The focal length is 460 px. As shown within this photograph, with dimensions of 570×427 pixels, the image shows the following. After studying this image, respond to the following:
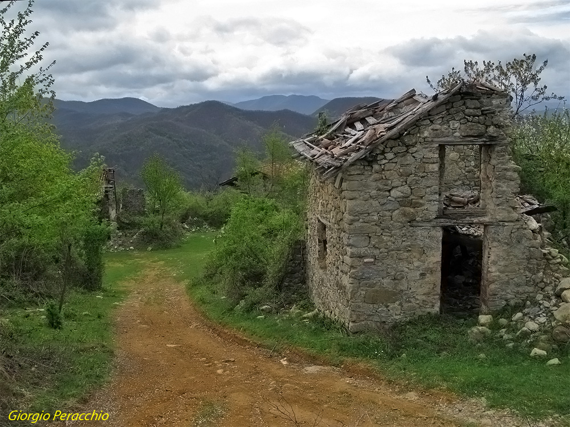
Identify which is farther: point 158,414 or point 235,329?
point 235,329

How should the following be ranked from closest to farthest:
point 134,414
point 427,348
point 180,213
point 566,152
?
1. point 134,414
2. point 427,348
3. point 566,152
4. point 180,213

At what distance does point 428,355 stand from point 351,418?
225 centimetres

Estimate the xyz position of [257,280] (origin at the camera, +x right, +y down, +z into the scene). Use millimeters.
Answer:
(-817, 1979, 13609)

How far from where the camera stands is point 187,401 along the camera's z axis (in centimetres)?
772

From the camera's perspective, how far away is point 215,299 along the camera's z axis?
1404 centimetres

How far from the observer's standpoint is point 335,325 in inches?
393

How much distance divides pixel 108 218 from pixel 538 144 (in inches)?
934

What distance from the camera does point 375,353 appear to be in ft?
28.6

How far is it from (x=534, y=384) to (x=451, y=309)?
3129 mm

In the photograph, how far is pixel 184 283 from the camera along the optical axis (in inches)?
698

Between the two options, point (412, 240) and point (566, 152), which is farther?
point (566, 152)

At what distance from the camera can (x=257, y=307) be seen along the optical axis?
12117 mm

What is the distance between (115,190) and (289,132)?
1182 inches

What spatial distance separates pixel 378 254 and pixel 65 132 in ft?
247

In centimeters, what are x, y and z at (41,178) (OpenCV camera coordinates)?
(-525, -76, 993)

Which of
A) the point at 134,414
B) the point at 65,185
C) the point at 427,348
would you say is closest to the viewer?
the point at 134,414

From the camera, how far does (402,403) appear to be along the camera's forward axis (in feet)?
23.7

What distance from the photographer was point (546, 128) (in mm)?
14570

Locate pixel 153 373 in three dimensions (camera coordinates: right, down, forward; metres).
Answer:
(-2.59, 3.14, 9.05)

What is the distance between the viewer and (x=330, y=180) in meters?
10.0

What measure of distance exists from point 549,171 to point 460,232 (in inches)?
185

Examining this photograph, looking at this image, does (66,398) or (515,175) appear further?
(515,175)
